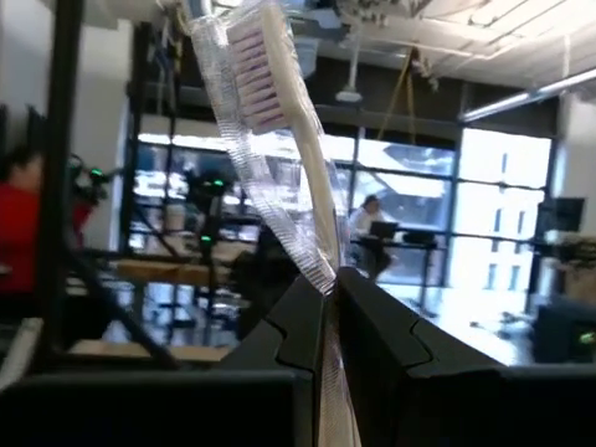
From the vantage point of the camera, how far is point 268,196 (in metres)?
0.108

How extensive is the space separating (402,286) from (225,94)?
15.377 ft

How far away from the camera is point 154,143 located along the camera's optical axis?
3433mm

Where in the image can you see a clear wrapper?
(277, 113)

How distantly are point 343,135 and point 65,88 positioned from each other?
4150 millimetres

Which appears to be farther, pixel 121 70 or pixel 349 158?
pixel 349 158

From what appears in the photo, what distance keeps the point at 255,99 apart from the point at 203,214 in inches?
72.06

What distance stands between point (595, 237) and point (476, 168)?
62.80 inches

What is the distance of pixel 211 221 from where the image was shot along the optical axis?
185.3cm

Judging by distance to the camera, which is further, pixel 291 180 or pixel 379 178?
pixel 379 178

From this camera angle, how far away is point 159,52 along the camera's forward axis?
2.311 meters

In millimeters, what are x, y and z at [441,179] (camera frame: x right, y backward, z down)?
(1667, -4691, -513)

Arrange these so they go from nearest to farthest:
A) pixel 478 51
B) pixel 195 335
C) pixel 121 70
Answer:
pixel 195 335 < pixel 121 70 < pixel 478 51

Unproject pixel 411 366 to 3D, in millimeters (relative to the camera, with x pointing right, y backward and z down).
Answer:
(17, -59, 21)

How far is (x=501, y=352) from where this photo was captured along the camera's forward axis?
325.4 centimetres

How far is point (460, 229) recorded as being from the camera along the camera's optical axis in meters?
4.729

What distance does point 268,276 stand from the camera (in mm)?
622

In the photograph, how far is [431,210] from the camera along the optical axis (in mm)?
4714
